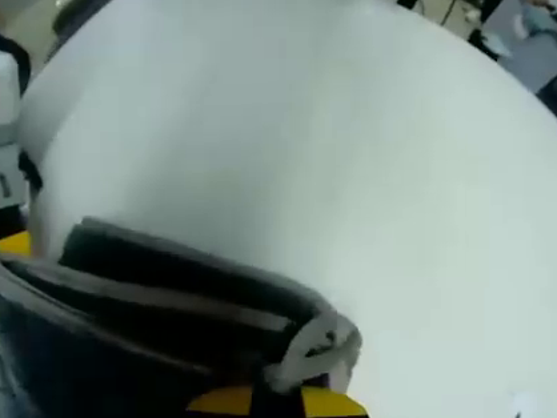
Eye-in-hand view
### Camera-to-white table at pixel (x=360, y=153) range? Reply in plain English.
In this image, the depth of the white table at pixel (x=360, y=153) is roughly 20.6 centimetres.

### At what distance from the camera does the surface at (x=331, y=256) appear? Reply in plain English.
The surface at (x=331, y=256) is at a depth of 17.6 centimetres.

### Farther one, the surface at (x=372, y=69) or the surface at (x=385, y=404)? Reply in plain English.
Comparing the surface at (x=385, y=404) and the surface at (x=372, y=69), the more distant object is the surface at (x=372, y=69).

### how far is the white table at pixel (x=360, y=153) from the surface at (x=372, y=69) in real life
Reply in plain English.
The straight-line distance between the surface at (x=372, y=69) and the white table at pixel (x=360, y=153) is 11.0 centimetres.

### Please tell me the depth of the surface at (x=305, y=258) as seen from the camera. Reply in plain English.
The surface at (x=305, y=258) is at a depth of 17.4 centimetres.

